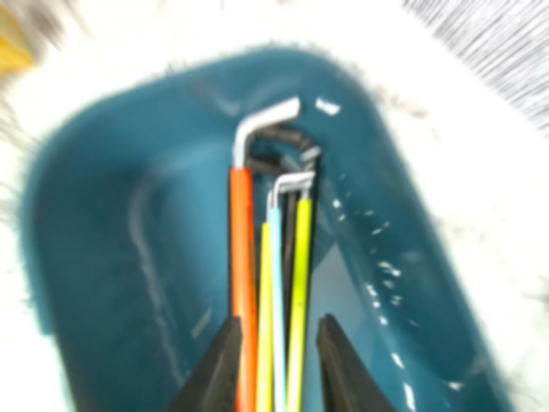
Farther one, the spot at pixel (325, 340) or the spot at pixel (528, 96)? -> the spot at pixel (528, 96)
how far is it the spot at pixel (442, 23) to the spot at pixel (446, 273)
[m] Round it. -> 0.21 metres
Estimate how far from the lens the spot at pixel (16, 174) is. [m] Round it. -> 0.16 metres
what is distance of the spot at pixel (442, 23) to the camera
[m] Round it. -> 0.19 metres
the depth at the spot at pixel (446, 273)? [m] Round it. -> 0.11 metres
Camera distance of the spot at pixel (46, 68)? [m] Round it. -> 0.17 metres
